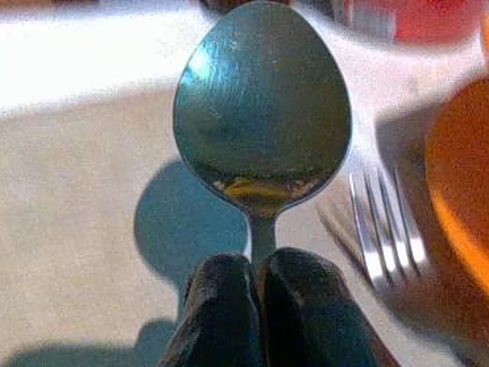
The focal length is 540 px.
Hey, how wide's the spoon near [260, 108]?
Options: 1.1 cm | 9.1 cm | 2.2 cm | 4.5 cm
4.5 cm
